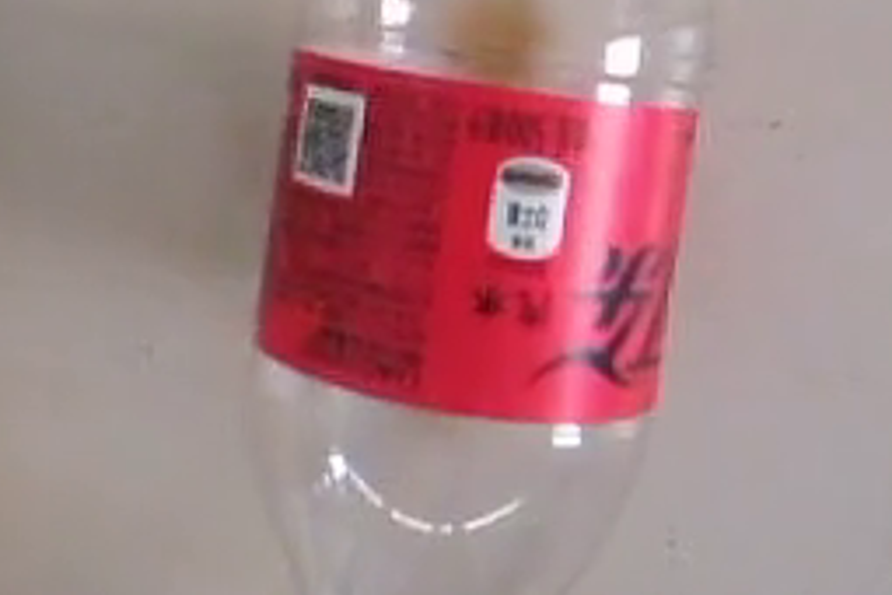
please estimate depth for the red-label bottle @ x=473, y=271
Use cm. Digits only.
23.2
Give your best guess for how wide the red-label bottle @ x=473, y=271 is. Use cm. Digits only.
5.8
